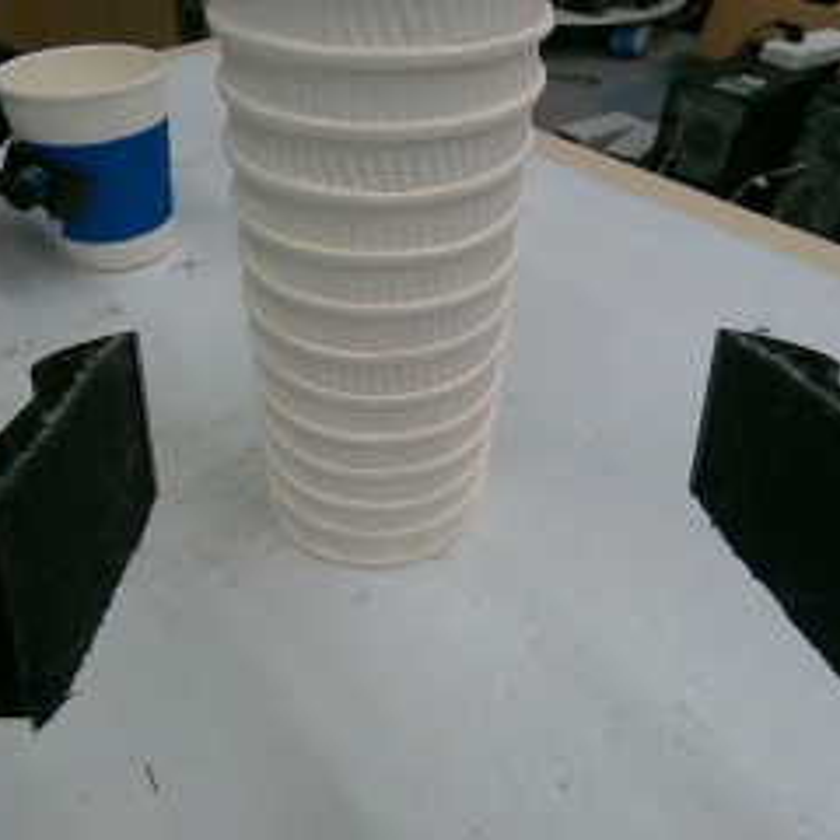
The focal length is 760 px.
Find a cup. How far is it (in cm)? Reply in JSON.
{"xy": [82, 96], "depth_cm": 33.7}
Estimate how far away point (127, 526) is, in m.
0.104
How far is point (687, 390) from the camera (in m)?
0.320
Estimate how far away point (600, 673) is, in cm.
22.6
